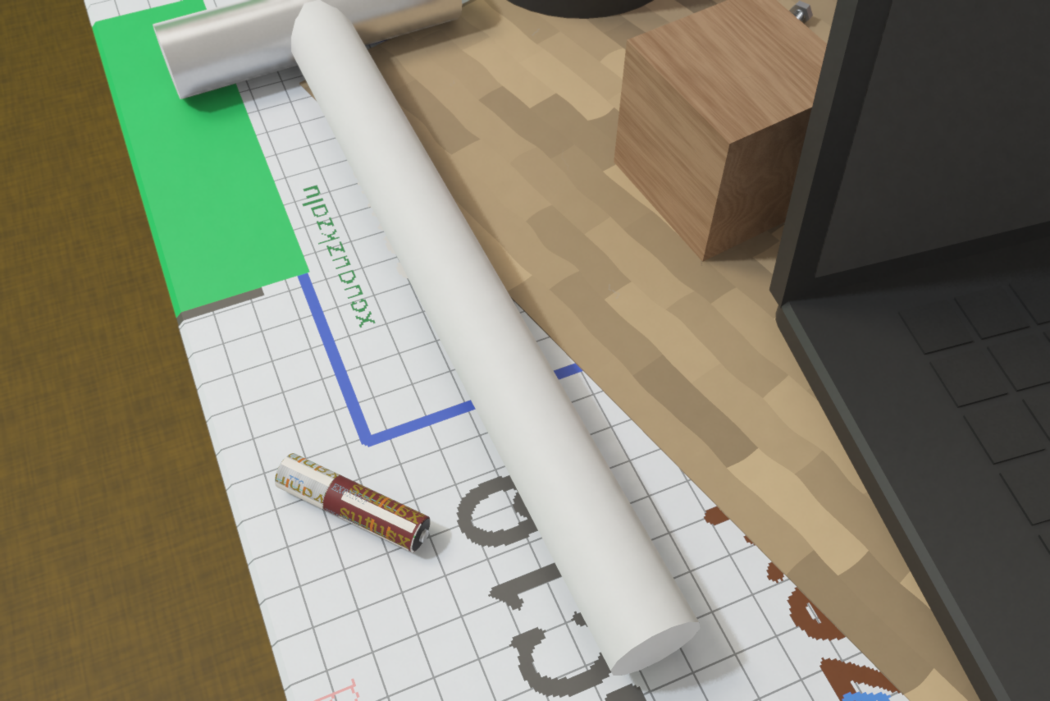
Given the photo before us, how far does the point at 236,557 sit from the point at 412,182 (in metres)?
0.964

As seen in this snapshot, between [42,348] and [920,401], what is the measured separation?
4.260 feet

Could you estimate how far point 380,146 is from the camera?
13.16 inches

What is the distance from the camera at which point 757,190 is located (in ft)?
1.067

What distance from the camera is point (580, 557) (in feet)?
0.842

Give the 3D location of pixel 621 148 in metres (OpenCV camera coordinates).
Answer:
(0.033, -0.069, 0.357)

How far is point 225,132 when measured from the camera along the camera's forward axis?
0.374 m

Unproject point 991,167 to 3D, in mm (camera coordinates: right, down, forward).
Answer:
(133, -52, 296)

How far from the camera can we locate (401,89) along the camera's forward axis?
1.269ft

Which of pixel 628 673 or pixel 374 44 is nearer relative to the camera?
pixel 628 673

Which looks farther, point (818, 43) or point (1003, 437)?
point (818, 43)

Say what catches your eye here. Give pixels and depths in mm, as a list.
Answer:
- battery [353, 501]: 279 mm

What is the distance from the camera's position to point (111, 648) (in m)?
1.133

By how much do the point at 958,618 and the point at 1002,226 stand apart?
4.98 inches

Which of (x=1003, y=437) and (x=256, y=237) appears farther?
(x=256, y=237)

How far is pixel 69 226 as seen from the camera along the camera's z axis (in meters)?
1.480

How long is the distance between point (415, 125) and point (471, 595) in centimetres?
17.9

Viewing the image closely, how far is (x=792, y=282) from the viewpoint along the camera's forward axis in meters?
0.310
